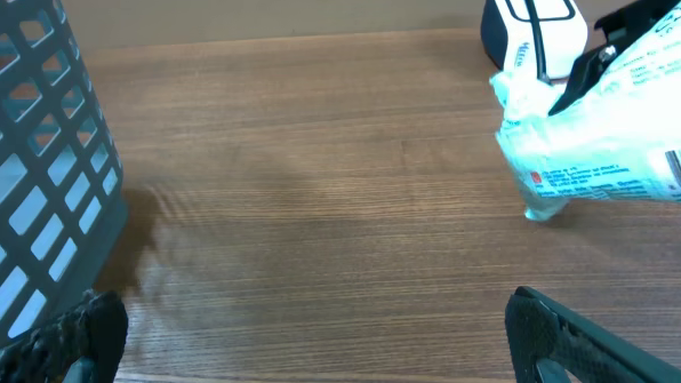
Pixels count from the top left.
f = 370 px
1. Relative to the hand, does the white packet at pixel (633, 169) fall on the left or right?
Right.
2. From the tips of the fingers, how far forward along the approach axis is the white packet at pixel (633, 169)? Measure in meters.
0.052 meters forward.
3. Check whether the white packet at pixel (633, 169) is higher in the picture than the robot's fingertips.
Yes.
